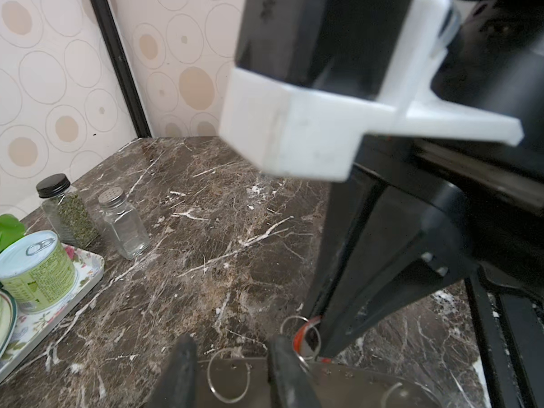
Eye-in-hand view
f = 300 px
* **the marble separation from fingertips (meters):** 0.271
